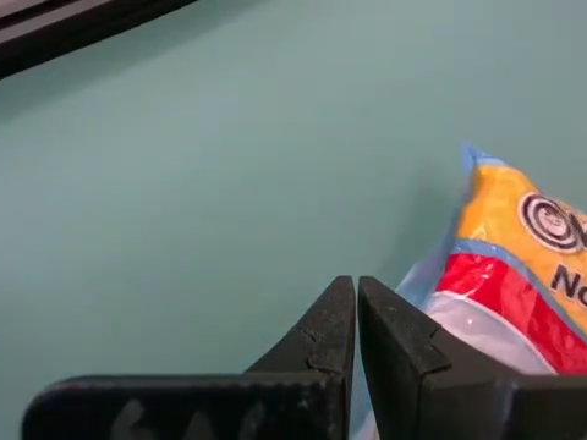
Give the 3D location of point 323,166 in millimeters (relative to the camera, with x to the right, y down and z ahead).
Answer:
(13, -22, 164)

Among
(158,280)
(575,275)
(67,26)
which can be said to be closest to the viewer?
(575,275)

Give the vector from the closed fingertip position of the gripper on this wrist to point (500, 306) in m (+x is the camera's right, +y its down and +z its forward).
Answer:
(0.043, 0.005, 0.002)

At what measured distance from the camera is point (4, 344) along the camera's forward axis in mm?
131

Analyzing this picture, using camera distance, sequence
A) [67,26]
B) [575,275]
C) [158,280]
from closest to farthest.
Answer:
[575,275] < [158,280] < [67,26]

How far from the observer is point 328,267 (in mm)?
147

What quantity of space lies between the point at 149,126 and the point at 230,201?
0.05 metres

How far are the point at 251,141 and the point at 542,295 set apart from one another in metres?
0.12

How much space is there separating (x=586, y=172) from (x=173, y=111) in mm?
187

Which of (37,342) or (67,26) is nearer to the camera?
(37,342)

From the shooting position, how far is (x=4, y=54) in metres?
0.17

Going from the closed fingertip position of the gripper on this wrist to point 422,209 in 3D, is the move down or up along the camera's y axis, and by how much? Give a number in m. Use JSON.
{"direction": "up", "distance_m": 0.024}

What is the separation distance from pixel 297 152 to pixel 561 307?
0.360 ft

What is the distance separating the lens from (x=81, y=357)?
0.13 m

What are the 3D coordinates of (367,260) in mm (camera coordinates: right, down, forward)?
(28, 16, 149)

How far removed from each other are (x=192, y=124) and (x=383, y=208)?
0.284 ft

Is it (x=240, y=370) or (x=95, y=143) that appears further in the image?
(x=95, y=143)

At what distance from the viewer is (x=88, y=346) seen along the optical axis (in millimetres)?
132

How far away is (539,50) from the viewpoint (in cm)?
20.3

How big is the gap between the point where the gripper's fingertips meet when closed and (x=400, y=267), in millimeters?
47

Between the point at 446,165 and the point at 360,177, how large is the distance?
4.0 centimetres

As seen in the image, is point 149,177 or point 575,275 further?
point 149,177

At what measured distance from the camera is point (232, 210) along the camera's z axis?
15.4 centimetres

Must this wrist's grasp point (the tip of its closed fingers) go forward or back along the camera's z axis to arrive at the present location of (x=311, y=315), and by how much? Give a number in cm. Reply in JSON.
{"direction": "back", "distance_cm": 2.9}

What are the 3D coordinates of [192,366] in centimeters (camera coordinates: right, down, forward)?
(-3.3, 4.8, 13.1)

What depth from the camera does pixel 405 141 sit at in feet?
0.57

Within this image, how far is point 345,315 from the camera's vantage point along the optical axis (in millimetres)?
79
